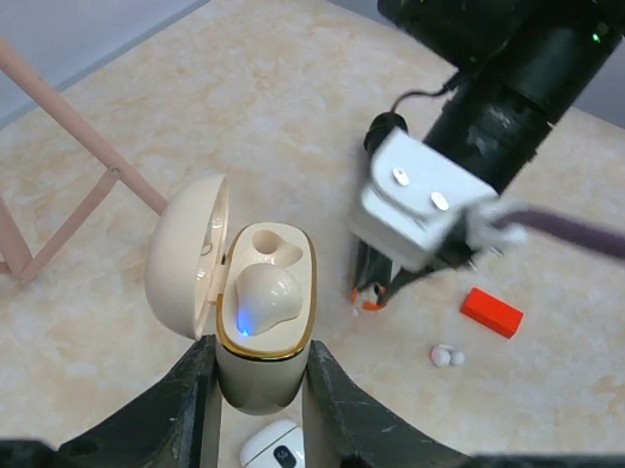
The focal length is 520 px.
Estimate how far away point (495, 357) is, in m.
0.462
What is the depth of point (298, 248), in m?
0.136
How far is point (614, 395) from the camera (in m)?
0.448
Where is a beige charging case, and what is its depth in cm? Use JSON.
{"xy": [189, 271], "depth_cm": 10.7}
